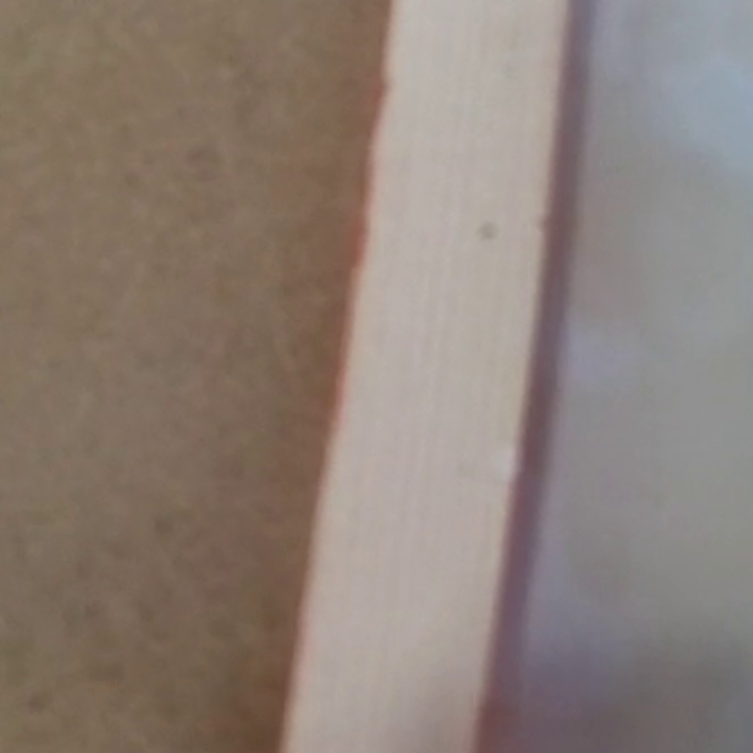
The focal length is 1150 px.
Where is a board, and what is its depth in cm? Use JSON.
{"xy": [413, 524], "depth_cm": 10.7}
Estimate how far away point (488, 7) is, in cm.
11.5
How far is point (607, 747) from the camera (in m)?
0.11
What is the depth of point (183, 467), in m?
0.12
